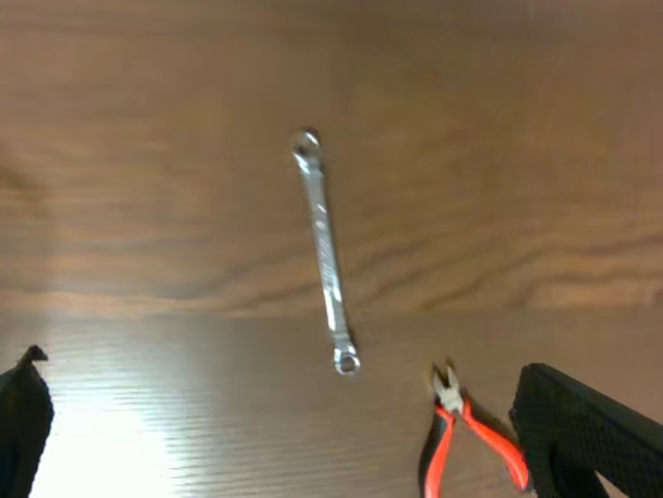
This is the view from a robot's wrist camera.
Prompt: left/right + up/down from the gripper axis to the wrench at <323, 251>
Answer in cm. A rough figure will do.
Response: right 3 centimetres; down 8 centimetres

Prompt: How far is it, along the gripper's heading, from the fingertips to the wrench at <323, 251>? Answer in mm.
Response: 228 millimetres

